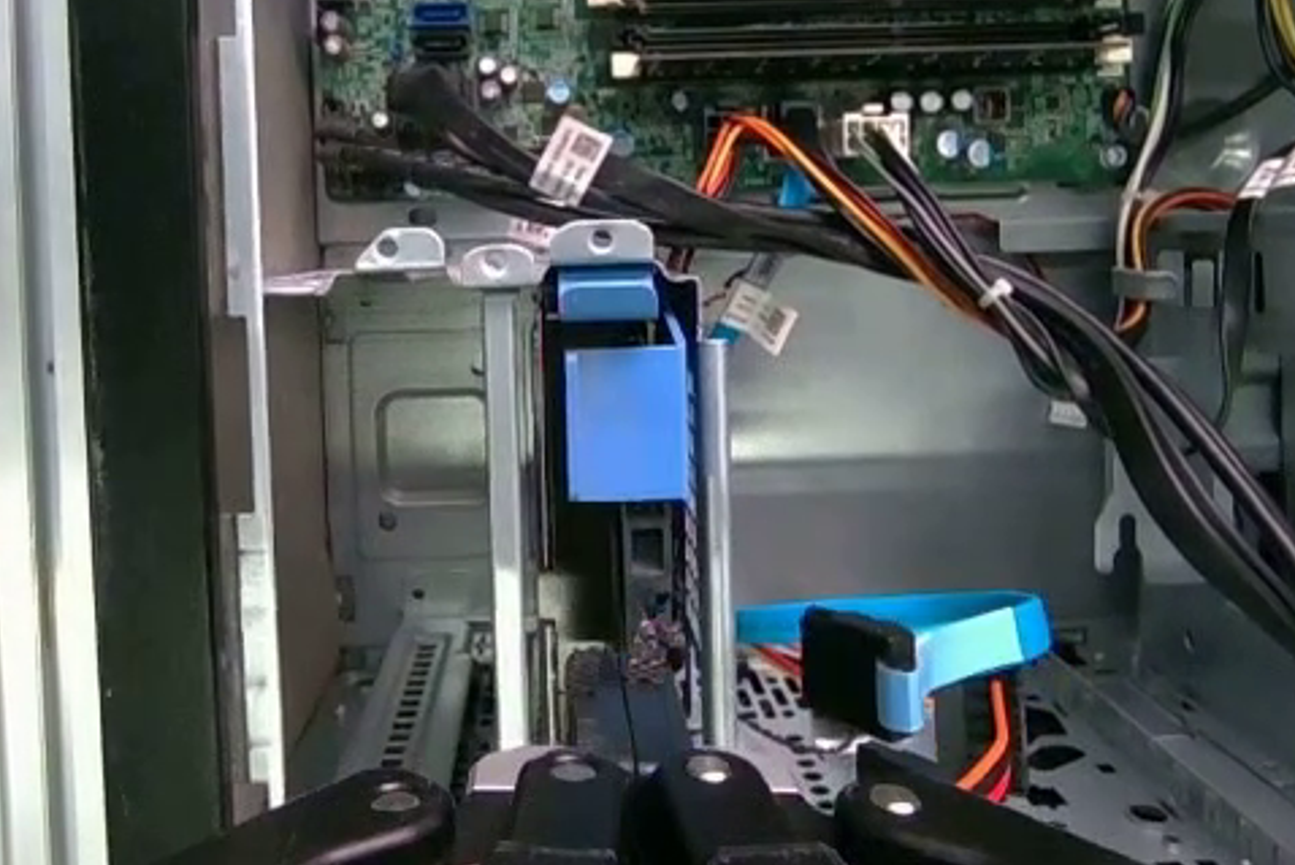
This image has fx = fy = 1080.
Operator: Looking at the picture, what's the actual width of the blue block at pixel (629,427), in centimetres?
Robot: 2.1cm.
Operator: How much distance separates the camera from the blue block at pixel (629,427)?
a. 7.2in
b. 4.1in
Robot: a
